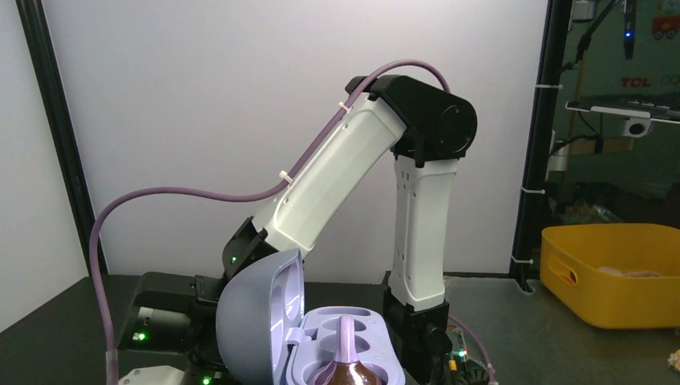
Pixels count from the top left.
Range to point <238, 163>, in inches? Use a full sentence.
The camera sees point <238, 163> at a depth of 30.8 in.
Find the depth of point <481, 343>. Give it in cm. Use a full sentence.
The depth of point <481, 343> is 58.4 cm.
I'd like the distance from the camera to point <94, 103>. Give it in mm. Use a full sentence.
From the viewpoint of this photo, point <94, 103> is 765 mm away.
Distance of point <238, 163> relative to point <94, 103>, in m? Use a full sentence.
distance from point <94, 103> to point <238, 163> is roughly 0.344 m
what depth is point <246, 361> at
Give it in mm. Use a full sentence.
Point <246, 361> sits 90 mm from the camera.
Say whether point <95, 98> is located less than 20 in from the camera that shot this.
Nope
